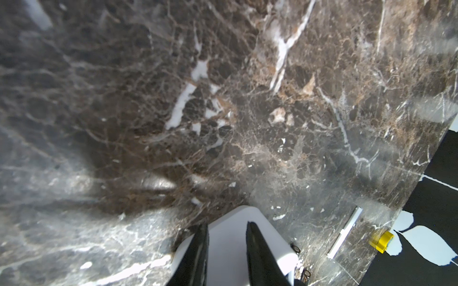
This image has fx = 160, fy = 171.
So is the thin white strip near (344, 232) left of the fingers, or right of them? Right
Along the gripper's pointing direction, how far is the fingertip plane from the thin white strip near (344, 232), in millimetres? 112mm
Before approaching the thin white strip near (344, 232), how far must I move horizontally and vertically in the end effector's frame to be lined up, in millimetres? 203mm to the right, then 167mm down
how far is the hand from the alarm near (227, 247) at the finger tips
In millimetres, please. 11mm
